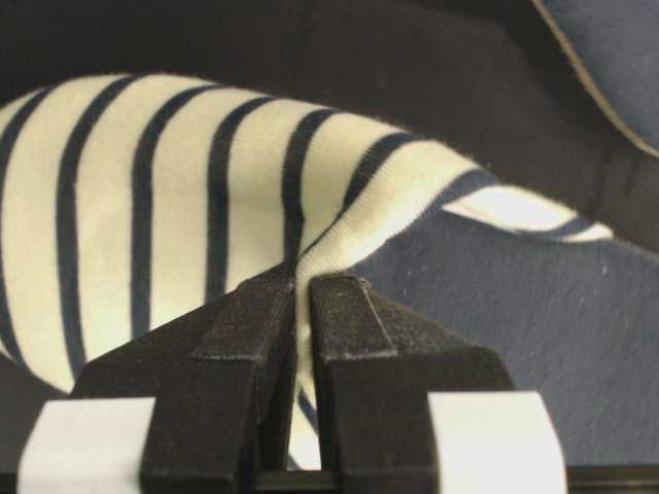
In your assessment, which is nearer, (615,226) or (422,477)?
(422,477)

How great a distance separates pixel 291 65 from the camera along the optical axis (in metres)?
0.200

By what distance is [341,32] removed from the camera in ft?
0.649

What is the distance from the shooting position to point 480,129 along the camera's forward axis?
203mm

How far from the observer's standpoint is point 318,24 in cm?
19.7

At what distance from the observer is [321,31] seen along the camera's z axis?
0.649 feet

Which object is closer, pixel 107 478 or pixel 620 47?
pixel 107 478

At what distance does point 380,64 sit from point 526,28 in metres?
0.045

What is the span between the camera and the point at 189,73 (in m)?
0.201

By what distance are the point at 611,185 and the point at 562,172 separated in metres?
0.016

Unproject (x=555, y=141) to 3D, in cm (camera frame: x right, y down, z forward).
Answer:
(7.4, -3.1, 20.3)

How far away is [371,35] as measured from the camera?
0.198m

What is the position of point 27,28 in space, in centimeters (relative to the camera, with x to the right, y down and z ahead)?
(-8.9, -6.5, 19.9)

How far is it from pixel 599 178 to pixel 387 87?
0.073 meters

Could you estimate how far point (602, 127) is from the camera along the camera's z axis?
20.2cm

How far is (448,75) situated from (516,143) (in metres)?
0.030

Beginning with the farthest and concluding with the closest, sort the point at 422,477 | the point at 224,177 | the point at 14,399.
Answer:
the point at 14,399 > the point at 224,177 > the point at 422,477

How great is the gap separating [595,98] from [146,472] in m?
0.181

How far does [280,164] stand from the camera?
0.166 meters

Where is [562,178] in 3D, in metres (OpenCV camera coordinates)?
(0.077, -0.020, 0.206)

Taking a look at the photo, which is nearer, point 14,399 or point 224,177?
point 224,177

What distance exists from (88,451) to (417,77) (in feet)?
0.525

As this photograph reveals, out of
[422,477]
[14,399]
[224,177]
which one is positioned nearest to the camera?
[422,477]
